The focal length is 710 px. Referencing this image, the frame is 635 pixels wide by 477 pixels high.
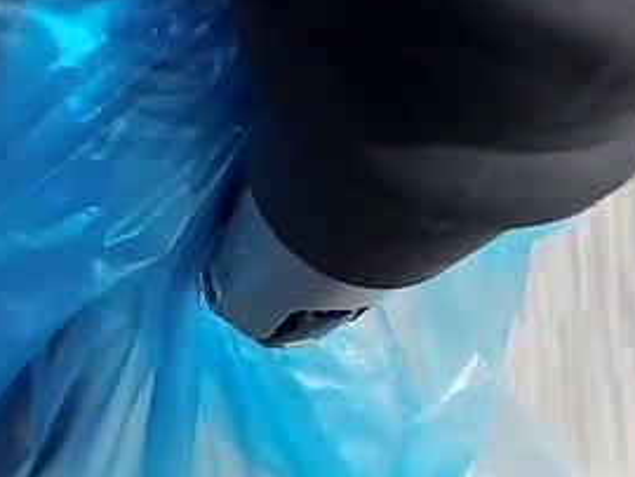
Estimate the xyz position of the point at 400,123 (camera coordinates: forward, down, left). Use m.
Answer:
(0.066, -0.011, -0.008)

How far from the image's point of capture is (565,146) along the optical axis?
69mm

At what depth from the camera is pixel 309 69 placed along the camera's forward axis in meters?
0.067

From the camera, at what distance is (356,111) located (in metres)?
0.067

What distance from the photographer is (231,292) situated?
0.345ft

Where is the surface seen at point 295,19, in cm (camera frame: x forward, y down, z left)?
(6.4, -2.0, 0.2)

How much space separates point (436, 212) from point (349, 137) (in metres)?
0.013

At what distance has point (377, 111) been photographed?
66 mm

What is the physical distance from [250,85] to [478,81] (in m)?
0.033

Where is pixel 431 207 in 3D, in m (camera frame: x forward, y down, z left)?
(0.074, -0.003, -0.012)

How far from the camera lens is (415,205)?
74 millimetres

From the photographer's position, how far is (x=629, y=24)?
54 millimetres

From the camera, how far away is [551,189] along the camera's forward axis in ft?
0.245

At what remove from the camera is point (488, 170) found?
0.229 ft
